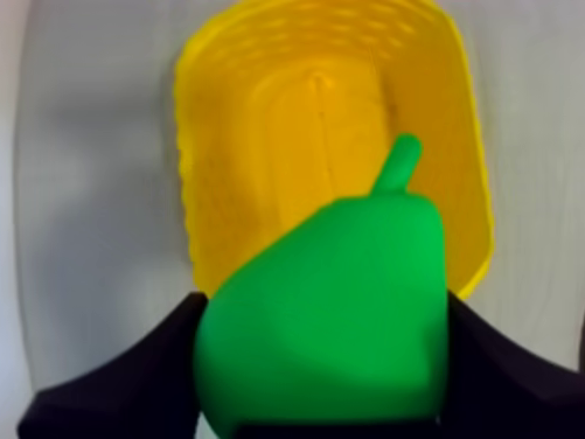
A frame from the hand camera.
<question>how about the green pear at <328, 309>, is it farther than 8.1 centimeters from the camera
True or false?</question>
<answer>true</answer>
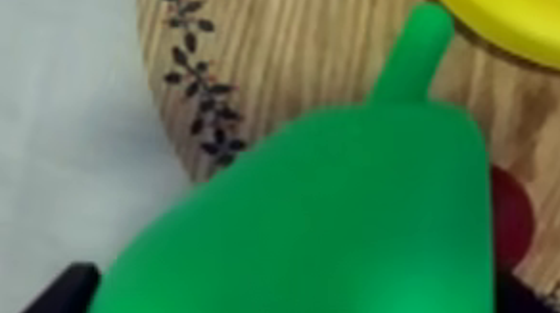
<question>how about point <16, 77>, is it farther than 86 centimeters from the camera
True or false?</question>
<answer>false</answer>
